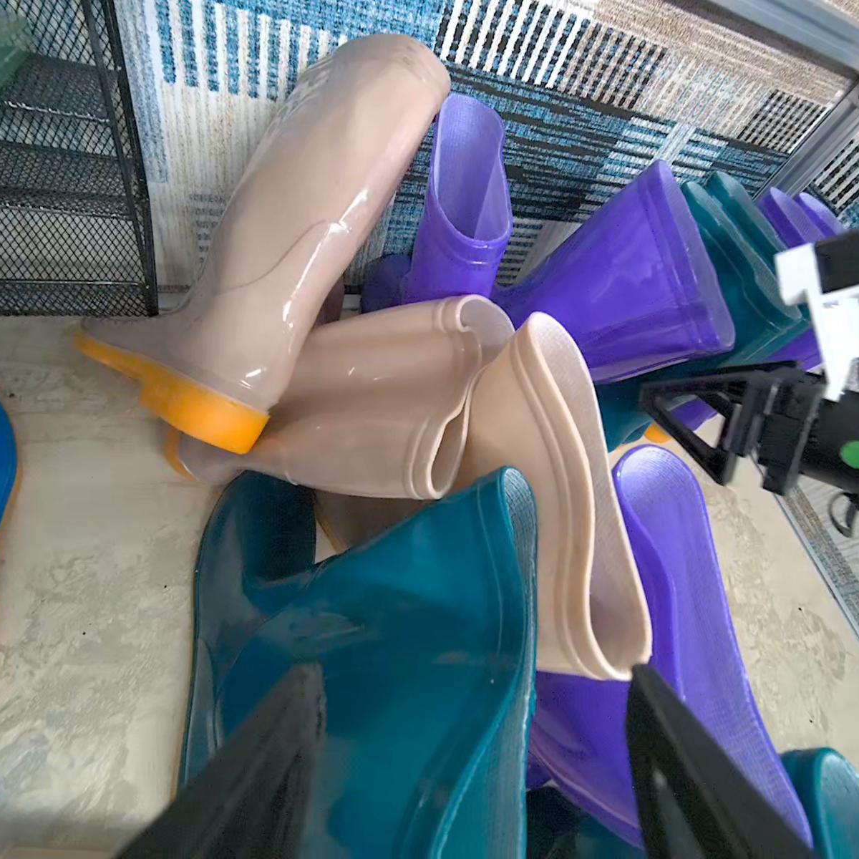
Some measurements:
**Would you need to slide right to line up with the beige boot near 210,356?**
Nope

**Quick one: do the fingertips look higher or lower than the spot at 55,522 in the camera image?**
In the camera image, the fingertips appear lower than the spot at 55,522.

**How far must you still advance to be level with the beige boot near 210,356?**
The beige boot near 210,356: 21.8 centimeters.

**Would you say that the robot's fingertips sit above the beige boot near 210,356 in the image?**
Nope.

